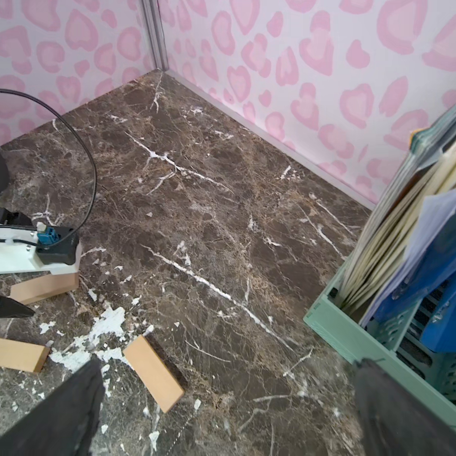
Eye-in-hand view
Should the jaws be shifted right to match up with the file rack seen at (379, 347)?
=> yes
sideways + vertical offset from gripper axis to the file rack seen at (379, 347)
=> right: 15.4 cm / down: 13.1 cm
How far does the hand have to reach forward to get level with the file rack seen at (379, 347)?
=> about 12.3 cm
